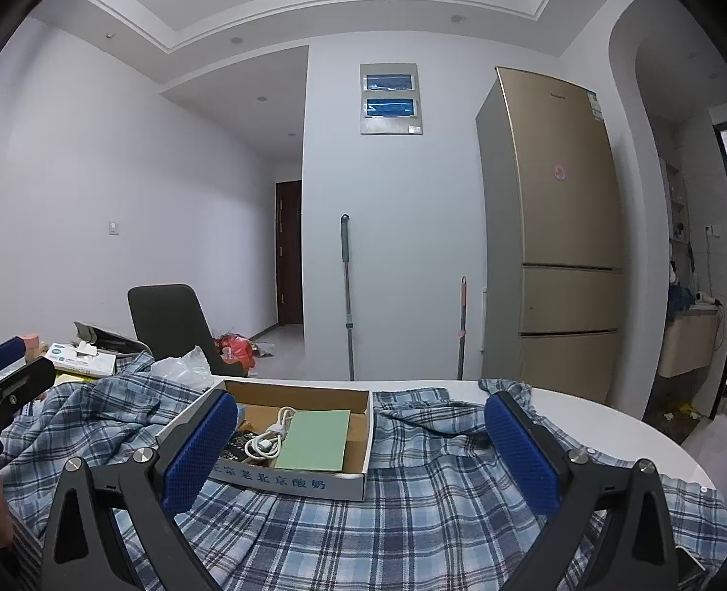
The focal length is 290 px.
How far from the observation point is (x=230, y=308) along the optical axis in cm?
301.0

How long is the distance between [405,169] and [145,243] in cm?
183.5

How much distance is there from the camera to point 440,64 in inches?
50.76

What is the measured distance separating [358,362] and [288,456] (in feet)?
4.14

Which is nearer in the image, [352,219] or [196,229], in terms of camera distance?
[352,219]

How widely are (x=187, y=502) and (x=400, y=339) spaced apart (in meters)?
1.45

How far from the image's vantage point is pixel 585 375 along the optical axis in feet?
2.99

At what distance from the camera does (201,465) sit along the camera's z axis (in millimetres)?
72

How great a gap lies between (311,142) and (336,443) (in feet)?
5.04

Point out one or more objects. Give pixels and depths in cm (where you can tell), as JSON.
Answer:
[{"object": "blue plaid shirt", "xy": [408, 514], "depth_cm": 21.5}, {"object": "shallow cardboard box", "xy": [312, 483], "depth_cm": 23.0}, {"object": "gold fridge", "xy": [566, 236], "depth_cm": 87.3}, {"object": "green card", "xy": [315, 442], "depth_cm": 28.0}, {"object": "white cable", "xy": [269, 440]}]

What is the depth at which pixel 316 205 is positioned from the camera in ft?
4.80

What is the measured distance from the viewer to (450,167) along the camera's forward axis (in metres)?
1.37

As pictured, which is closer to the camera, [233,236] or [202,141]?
[202,141]

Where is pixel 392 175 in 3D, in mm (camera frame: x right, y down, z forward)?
(147, -613, 1407)

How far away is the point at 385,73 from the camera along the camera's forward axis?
132.7 centimetres

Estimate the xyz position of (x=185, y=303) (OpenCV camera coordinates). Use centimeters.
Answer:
(-65.5, 2.5, 94.2)

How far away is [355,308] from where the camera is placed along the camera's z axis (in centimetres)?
148.8

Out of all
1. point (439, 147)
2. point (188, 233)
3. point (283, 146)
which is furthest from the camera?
point (283, 146)
